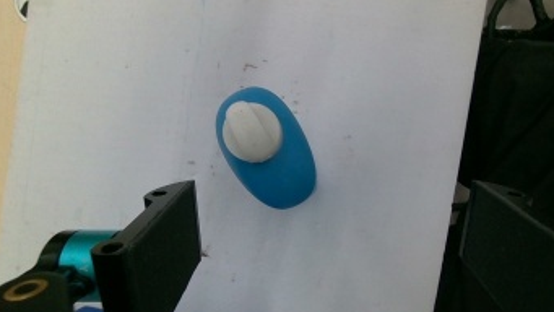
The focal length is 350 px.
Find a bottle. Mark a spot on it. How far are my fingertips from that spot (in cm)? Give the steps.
Where the fingertips would meet: pixel (330, 216), depth ≈ 11.4 cm
Bottle: pixel (268, 150), depth ≈ 19.6 cm
Forward = object depth - fingertip depth = 19.6 - 11.4 = 8.2 cm
Right of the fingertips ≈ -2.7 cm
Down from the fingertips ≈ -3.2 cm
Straight-line distance = √(forward² + right² + down²) = √(8.2² + (-2.7)² + (-3.2)²) = 9.2 cm
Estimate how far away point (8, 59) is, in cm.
41.8
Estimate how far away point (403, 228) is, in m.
0.381
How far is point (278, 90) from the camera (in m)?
0.384
